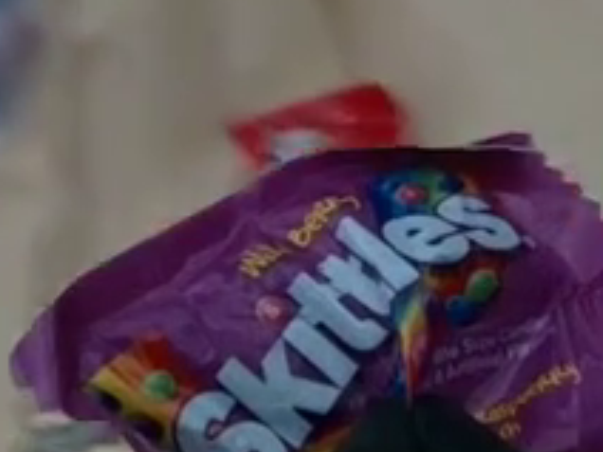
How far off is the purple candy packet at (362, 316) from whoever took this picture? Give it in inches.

4.4in

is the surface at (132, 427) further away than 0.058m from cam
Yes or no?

Yes

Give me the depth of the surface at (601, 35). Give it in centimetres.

30.0cm

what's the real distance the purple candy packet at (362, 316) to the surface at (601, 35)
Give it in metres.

0.222m

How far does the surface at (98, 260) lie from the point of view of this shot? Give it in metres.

0.348m

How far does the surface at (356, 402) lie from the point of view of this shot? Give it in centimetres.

10.7cm

